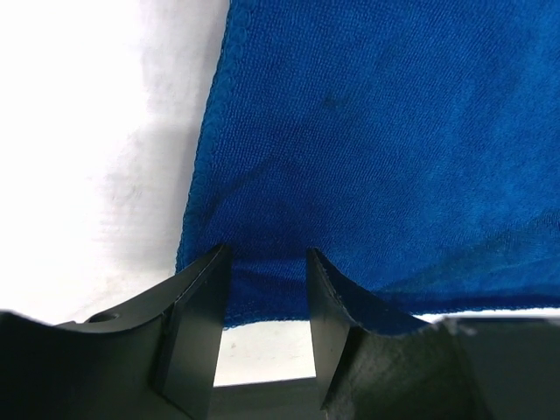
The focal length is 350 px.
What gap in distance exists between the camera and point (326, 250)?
16.2 cm

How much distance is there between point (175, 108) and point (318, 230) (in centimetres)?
7.9

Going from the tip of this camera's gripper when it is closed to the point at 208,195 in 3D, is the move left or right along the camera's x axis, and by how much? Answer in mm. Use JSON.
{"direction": "left", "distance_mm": 22}

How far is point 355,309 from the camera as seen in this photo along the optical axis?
81 mm

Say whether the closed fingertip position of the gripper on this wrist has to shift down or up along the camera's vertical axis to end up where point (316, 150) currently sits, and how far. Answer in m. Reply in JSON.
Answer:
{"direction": "up", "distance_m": 0.042}

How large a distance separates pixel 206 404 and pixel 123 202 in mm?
77

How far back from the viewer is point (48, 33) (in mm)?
95

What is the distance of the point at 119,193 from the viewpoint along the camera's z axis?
127 millimetres

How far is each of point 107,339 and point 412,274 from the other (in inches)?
6.60

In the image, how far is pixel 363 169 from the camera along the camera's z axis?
14.2cm

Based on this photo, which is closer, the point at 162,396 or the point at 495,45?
the point at 162,396

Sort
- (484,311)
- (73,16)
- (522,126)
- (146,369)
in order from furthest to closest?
1. (484,311)
2. (522,126)
3. (73,16)
4. (146,369)

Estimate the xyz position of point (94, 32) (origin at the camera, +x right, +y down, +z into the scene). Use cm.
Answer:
(-5.2, -5.2, 9.7)

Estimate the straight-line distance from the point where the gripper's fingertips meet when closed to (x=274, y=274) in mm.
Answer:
19

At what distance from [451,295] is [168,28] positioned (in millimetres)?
195

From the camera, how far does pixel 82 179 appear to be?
12.1 cm

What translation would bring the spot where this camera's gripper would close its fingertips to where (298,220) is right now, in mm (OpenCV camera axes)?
(14, -14, 0)

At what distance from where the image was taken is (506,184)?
0.526 ft

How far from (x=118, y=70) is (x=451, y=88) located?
11.7cm

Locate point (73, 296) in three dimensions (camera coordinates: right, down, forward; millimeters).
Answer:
(-90, 36, 150)

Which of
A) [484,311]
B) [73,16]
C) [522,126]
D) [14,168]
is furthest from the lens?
[484,311]

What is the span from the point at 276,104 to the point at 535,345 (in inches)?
4.11

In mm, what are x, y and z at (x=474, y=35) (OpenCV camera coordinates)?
(69, -63, 120)

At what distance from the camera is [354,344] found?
0.186 ft

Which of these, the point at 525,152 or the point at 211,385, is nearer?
the point at 211,385

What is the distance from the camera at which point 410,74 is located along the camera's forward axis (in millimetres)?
124

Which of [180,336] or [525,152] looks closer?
[180,336]
